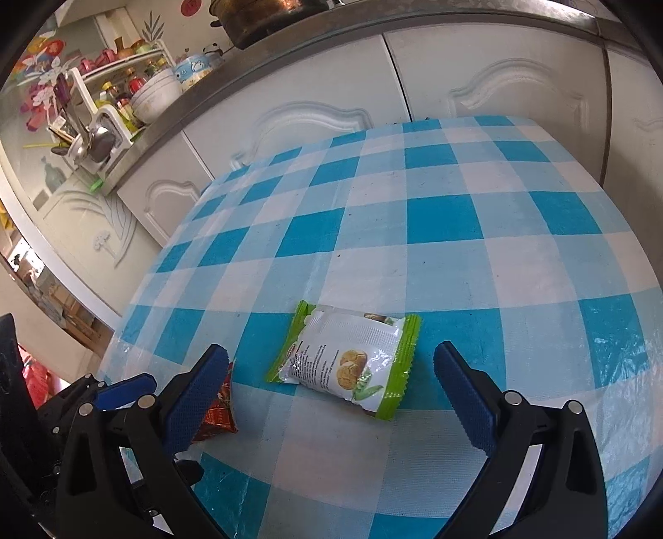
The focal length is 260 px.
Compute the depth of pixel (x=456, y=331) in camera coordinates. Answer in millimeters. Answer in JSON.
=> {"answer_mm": 125}
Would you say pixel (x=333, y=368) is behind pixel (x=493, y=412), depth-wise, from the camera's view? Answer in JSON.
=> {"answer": true}
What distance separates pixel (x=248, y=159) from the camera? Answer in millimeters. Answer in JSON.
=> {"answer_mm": 444}
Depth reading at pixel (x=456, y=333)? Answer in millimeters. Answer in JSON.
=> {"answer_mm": 124}
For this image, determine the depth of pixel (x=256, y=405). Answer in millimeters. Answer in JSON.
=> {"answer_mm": 137}
